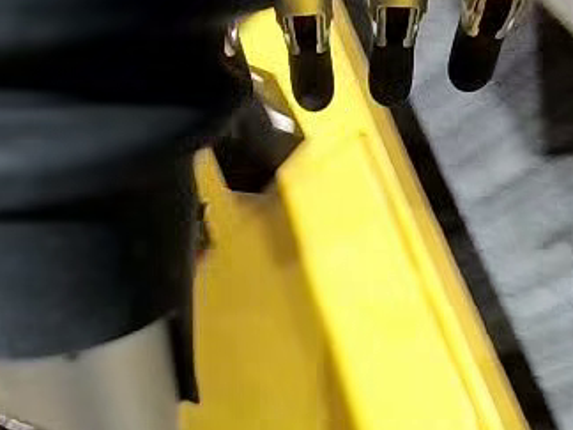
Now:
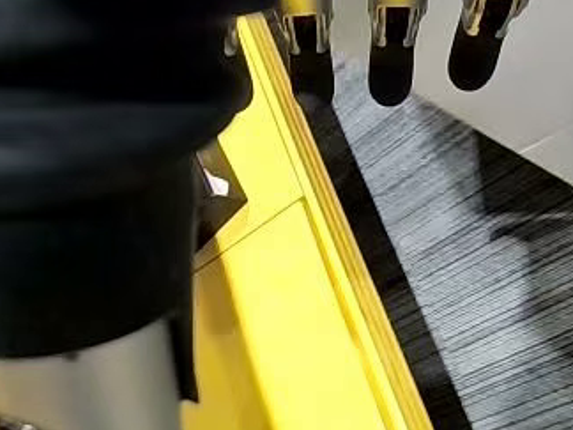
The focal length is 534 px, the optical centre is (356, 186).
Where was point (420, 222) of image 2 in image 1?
[482, 166]
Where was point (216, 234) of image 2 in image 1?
[277, 170]
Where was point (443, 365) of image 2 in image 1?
[501, 307]
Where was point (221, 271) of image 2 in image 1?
[285, 206]
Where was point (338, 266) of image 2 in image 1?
[398, 196]
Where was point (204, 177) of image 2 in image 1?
[263, 114]
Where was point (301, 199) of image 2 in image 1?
[362, 135]
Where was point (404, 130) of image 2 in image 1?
hidden
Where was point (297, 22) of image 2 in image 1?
on the gripper
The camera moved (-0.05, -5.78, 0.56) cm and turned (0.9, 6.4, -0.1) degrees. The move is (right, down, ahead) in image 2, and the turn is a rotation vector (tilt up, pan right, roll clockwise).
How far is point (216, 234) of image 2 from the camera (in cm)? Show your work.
Same point in image 1: (277, 170)
Lens distortion: small
Corrected for the turn = (277, 170) rotated by (-0.9, -6.4, 0.1) degrees = (215, 178)
Shift in y = 178 - 234 = -56 px
Pixels from centre = 178 - 186 = -8 px
Depth = (focal length · move down - pixels from centre · move ahead) / shift = (534 · (-5.78) - (-8) · 0.56) / (-56) = (-3086.52 - (-4.48)) / (-56) = -3082.04 / (-56) = 55.0 cm
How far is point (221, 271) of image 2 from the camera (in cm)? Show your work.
Same point in image 1: (285, 206)
Lens distortion: small
Corrected for the turn = (285, 206) rotated by (-0.9, -6.4, 0.1) degrees = (223, 215)
Shift in y = 215 - 271 = -56 px
Pixels from centre = 215 - 186 = 29 px
Depth = (focal length · move down - pixels from centre · move ahead) / shift = (534 · (-5.78) - 29 · 0.56) / (-56) = (-3086.52 - 16.24) / (-56) = -3102.76 / (-56) = 55.4 cm
